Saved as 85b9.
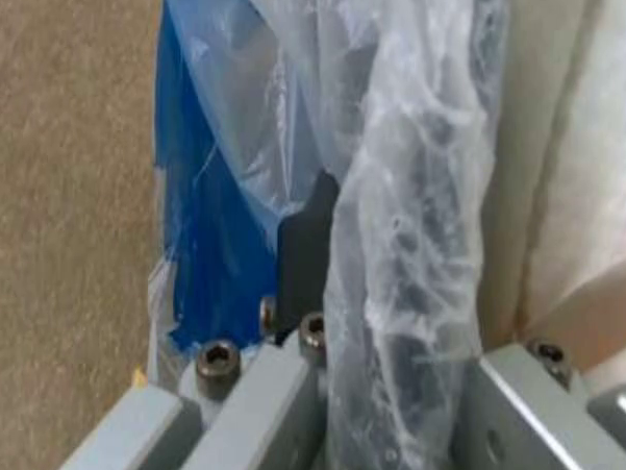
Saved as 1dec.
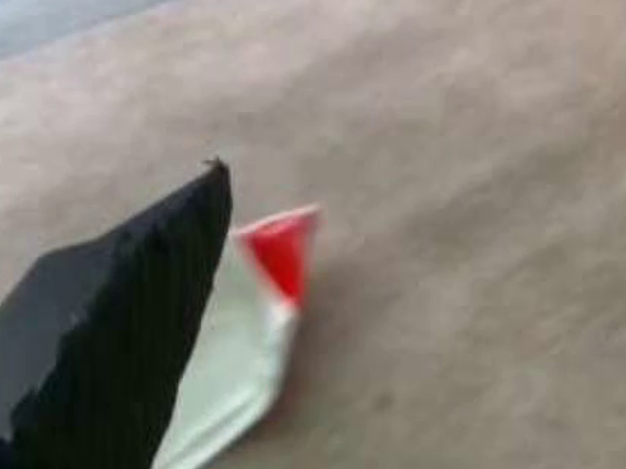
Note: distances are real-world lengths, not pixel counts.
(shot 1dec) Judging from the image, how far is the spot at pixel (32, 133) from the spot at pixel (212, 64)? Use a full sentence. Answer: Measured point to point, the spot at pixel (32, 133) and the spot at pixel (212, 64) are 15.1 centimetres apart.
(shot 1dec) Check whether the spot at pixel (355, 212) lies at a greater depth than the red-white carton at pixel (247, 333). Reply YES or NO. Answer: YES.
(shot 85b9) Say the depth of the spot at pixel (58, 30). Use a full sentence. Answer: The spot at pixel (58, 30) is at a depth of 42.7 centimetres.
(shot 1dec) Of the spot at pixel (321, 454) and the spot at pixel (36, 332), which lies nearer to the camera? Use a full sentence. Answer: The spot at pixel (321, 454) and the spot at pixel (36, 332) differ in depth, and the closer of them is the spot at pixel (36, 332).
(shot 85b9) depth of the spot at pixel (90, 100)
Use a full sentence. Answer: Measured from the camera, the spot at pixel (90, 100) is 42.5 centimetres away.
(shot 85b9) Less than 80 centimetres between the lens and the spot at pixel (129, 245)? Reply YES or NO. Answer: YES.
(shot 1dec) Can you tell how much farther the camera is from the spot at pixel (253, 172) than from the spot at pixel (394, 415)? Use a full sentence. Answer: Behind the spot at pixel (394, 415), at a greater camera distance, sits the spot at pixel (253, 172), by 19.7 centimetres.
